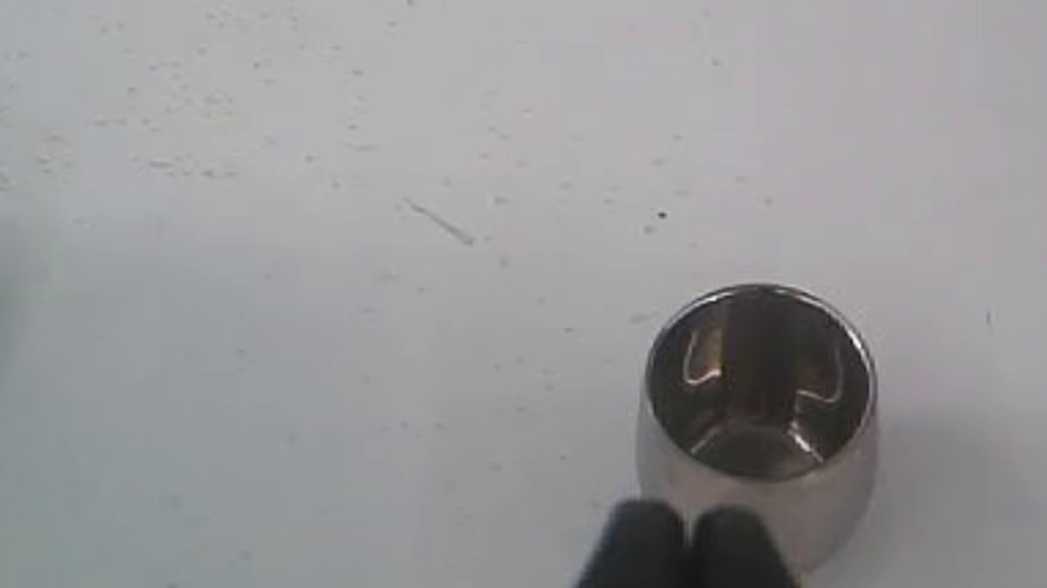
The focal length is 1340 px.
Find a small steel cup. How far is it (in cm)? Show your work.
Position in the image: (761, 389)
Endpoints: (649, 361), (872, 464)
Span in the image = √((872 − 649)² + (464 − 361)²) = 246 px
True span ≈ 7.2 cm
Distance from the camera = focal length × true span ÷ span in the image = 1340 × 7.2 ÷ 246 = 39.2 cm
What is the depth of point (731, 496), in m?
0.374
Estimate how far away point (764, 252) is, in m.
0.508
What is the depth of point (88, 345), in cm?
48.8
